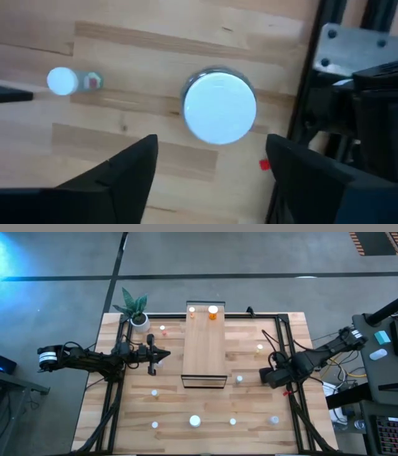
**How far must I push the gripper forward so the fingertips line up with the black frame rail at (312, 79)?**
5.0 inches.

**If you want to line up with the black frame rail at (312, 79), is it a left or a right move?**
Right.

